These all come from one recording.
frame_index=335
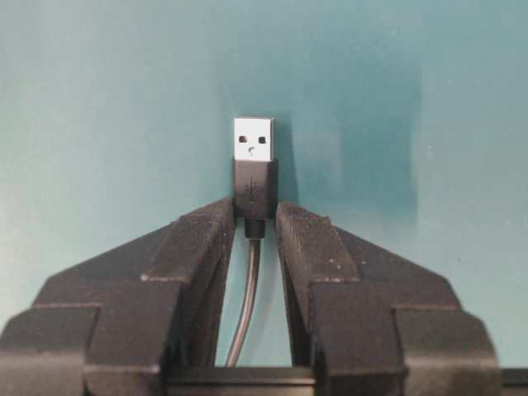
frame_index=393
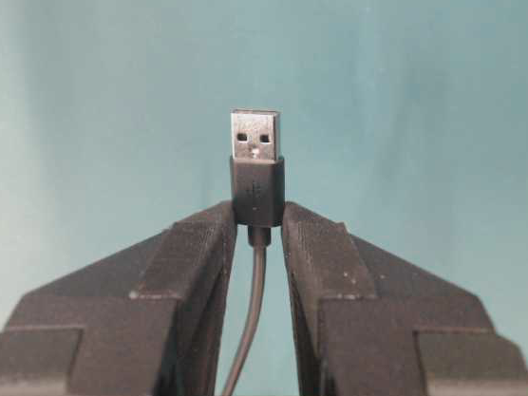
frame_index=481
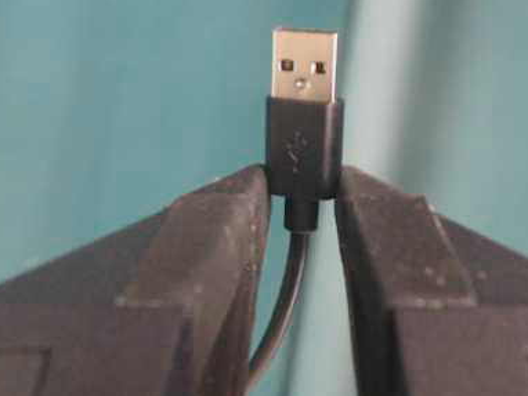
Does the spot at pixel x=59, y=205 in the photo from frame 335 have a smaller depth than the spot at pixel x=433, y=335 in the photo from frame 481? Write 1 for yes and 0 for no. 0
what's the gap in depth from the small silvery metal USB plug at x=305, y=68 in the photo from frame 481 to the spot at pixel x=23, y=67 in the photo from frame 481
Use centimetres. 17.1 centimeters.
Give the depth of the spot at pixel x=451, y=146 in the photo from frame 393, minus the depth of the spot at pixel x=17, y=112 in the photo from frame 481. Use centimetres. -10.0 centimeters.
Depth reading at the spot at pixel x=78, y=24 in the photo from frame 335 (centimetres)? 16.6 centimeters.
